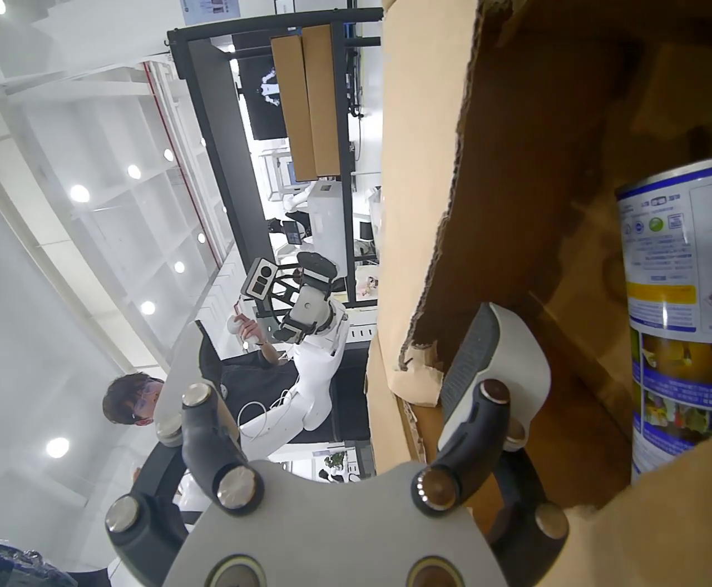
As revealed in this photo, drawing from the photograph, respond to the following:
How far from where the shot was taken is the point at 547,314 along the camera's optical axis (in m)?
0.25

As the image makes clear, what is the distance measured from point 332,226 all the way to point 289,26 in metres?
0.46

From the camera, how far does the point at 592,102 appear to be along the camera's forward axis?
0.16 m

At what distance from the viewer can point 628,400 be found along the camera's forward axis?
0.590ft

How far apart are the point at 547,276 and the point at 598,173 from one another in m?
0.10

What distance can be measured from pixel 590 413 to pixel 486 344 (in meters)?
0.20

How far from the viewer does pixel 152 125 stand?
3.98 metres

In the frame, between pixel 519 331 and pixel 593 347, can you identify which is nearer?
pixel 519 331

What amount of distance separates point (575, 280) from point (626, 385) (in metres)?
0.08

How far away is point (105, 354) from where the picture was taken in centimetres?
348.3

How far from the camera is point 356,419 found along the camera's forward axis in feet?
2.73

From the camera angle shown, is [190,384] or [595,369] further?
[595,369]

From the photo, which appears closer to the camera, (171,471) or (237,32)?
(171,471)

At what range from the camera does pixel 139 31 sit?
2436mm

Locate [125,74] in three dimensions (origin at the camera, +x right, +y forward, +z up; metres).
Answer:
(-3.168, 3.397, 3.004)

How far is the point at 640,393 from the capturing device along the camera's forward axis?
0.12 m

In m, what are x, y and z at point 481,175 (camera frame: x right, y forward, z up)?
(0.092, 0.189, 0.081)

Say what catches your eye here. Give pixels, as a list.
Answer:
- can (668,332)
